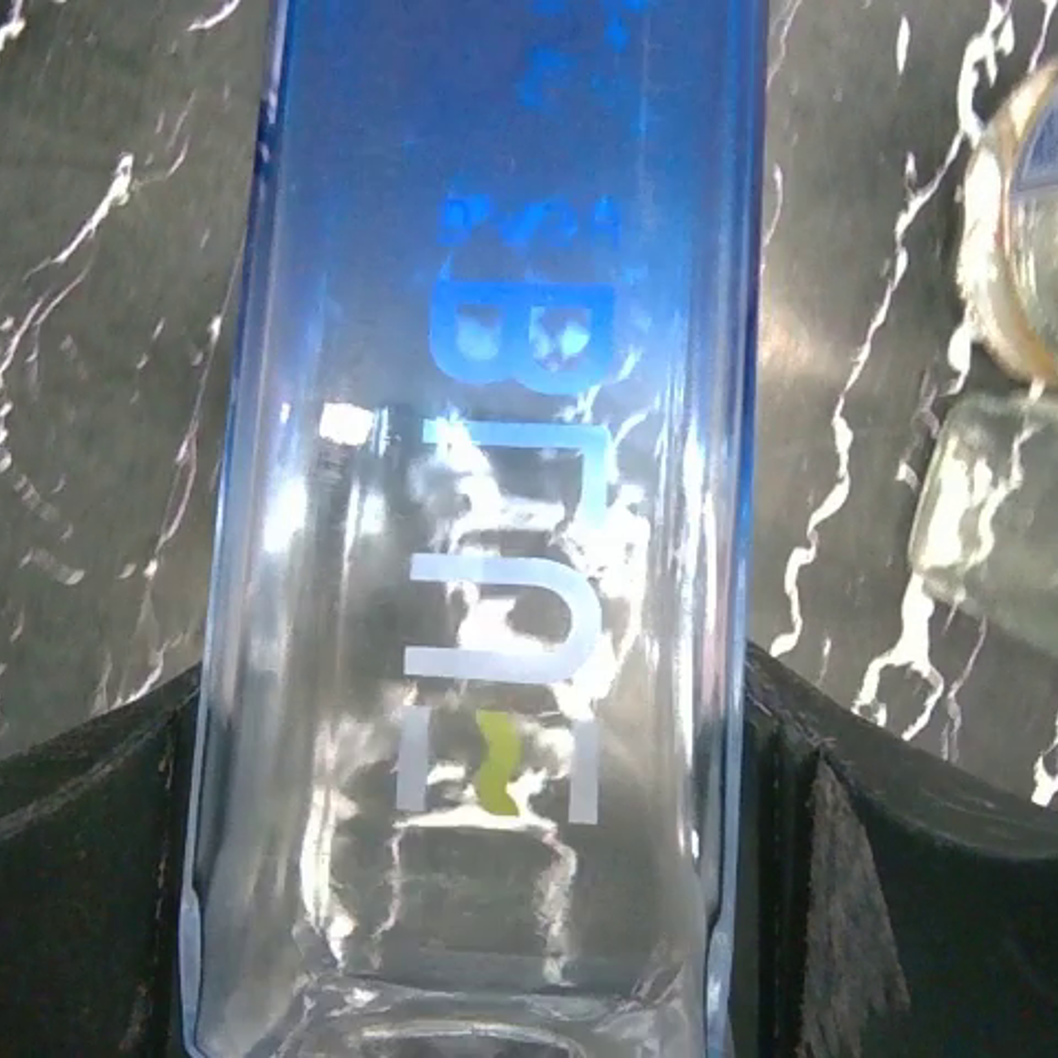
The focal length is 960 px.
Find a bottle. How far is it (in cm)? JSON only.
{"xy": [461, 838], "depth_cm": 9.6}
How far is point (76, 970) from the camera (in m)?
0.077
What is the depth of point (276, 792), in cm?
9.8
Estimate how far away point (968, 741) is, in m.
0.273
